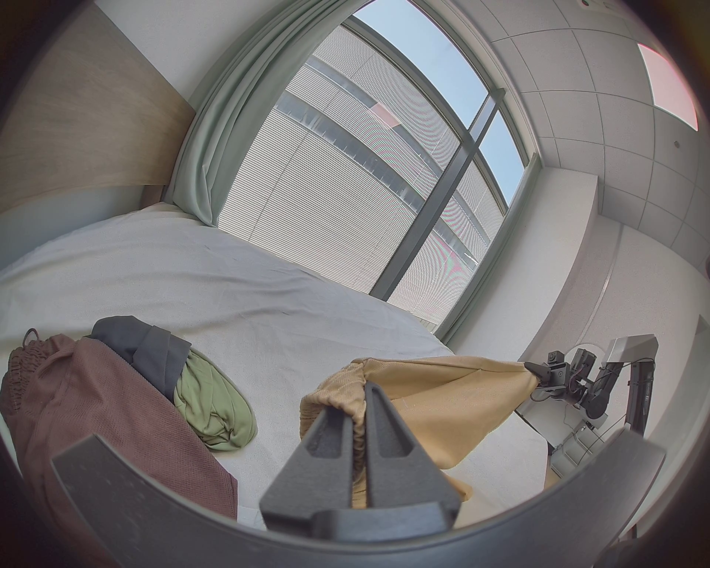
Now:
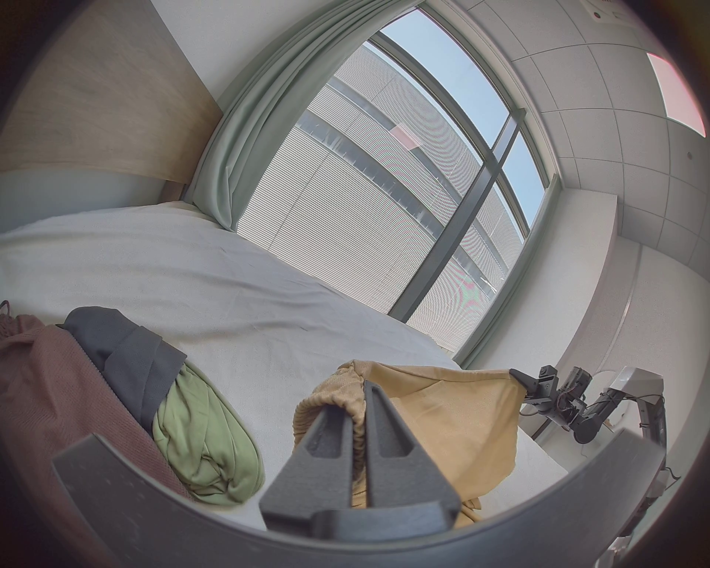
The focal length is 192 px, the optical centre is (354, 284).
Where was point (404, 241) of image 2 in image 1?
[384, 219]
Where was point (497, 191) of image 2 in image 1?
[475, 169]
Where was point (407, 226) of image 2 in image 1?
[390, 203]
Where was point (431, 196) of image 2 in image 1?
[410, 174]
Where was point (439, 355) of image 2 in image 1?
[421, 327]
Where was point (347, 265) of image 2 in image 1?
[329, 246]
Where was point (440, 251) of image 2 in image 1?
[421, 225]
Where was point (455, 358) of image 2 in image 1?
[439, 332]
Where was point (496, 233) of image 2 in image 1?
[480, 209]
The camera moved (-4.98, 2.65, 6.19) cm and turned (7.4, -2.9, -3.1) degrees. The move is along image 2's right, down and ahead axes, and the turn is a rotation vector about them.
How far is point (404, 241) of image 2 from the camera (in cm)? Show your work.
Match in image 1: (384, 219)
Lens distortion: small
Corrected for the turn = (384, 219) rotated by (-7.4, 2.9, 3.1) degrees = (396, 247)
Shift in x = 396 - 404 = -8 px, too small to triangulate
Estimated depth ~ 136.3 cm
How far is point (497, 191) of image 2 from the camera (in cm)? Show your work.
Match in image 1: (475, 169)
Lens distortion: too large to triangulate
Estimated depth ~ 144.0 cm
